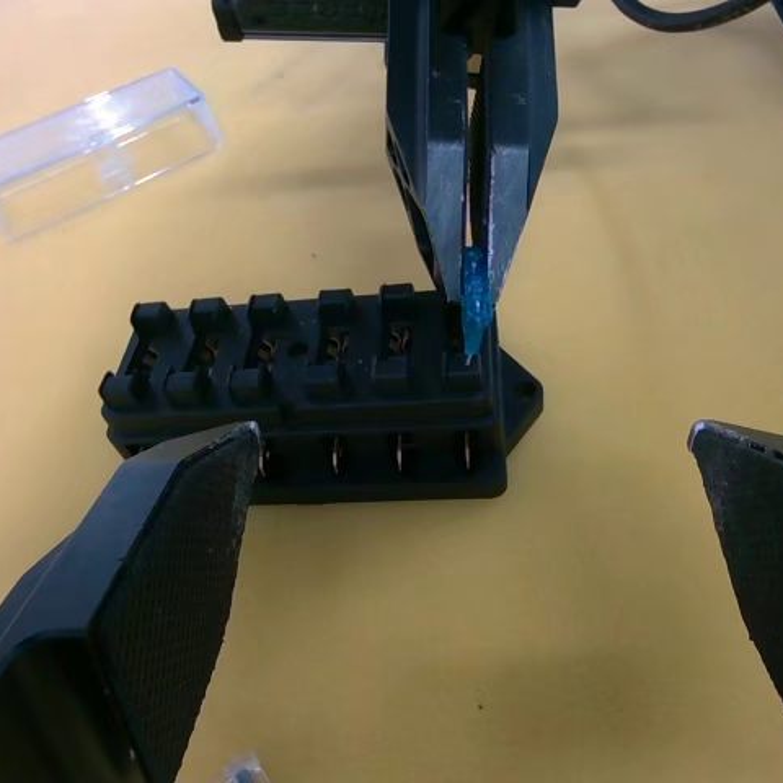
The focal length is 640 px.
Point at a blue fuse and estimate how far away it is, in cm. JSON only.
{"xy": [477, 302], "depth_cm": 13.0}
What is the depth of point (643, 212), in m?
0.200
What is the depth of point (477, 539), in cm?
13.9
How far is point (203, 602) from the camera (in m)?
0.079
